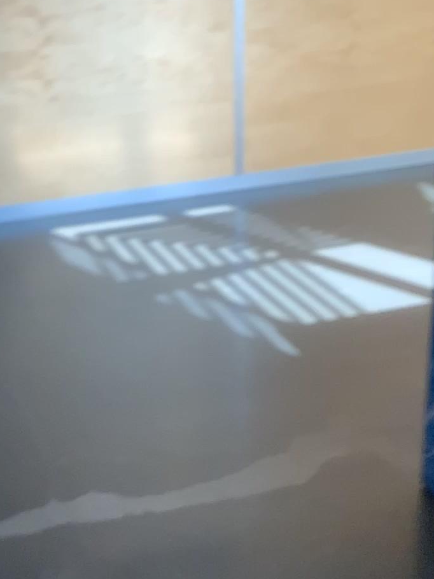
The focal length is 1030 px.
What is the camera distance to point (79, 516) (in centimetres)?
271

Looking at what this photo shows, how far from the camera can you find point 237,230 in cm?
498

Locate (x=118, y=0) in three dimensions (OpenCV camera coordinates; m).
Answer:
(-0.47, -1.39, 4.91)

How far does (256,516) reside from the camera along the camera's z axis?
2708mm

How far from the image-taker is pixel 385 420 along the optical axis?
3162mm

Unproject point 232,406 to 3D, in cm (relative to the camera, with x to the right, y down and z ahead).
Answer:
(5, 37, 325)

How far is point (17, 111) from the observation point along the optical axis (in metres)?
4.92

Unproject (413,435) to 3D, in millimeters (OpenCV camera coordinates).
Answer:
(578, 430, 3093)

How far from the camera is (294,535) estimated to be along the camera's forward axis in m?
2.63

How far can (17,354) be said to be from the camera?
362cm

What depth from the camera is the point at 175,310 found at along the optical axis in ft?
12.9

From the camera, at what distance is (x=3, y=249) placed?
4705 millimetres
